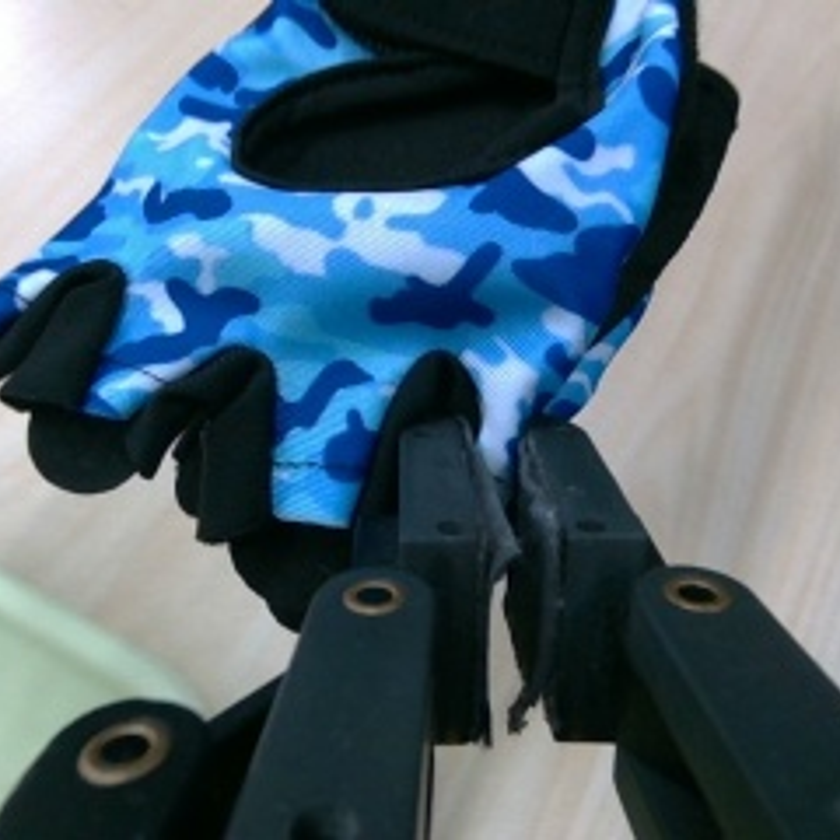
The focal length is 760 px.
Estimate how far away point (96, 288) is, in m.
0.09
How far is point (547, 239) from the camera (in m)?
0.09
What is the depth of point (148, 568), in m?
0.22
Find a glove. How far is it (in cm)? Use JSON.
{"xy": [369, 246], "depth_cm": 8.6}
